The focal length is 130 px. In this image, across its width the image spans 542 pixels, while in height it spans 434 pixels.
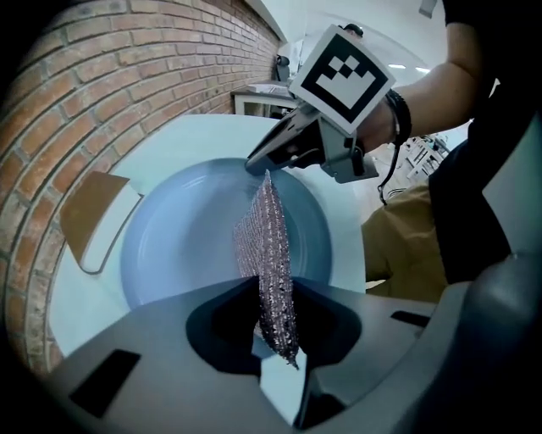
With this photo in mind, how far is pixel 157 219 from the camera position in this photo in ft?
0.49

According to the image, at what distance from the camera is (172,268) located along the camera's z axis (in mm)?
129

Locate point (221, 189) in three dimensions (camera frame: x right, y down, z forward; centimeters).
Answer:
(-7.4, -3.9, 19.1)

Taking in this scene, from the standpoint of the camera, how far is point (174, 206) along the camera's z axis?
0.16 m

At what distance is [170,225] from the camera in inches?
6.04

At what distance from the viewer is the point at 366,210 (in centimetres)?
117.0

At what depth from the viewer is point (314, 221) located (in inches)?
6.22

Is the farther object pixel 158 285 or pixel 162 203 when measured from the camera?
pixel 162 203

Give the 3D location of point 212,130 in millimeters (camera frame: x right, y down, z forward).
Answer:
(-158, -237, 308)

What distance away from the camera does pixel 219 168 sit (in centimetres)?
19.1

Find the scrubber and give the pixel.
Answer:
(265, 246)

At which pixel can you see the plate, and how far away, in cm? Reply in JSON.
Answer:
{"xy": [178, 246], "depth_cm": 14.4}

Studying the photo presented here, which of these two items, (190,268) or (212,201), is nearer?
(190,268)

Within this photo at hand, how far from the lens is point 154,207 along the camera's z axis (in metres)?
0.15

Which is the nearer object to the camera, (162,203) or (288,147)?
(288,147)

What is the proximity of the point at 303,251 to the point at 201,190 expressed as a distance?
0.563ft

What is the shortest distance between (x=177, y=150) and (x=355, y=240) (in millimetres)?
413

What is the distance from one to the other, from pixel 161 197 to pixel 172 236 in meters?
0.06

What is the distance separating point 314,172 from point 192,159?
0.834 ft
